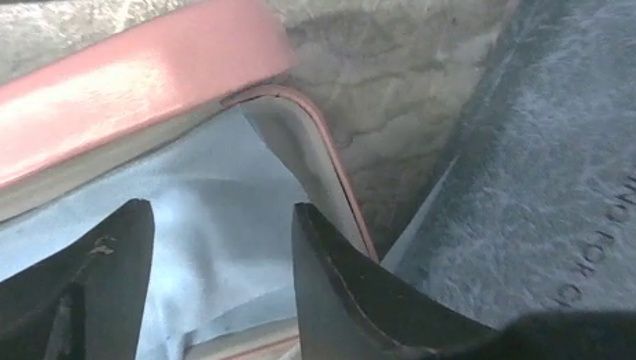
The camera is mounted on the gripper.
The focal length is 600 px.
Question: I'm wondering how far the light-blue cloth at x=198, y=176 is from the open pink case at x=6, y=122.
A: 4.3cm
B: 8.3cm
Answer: B

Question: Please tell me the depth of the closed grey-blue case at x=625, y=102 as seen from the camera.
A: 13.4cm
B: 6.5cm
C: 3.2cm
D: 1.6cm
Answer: A

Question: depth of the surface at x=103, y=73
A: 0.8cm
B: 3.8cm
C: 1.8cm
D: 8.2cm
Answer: D

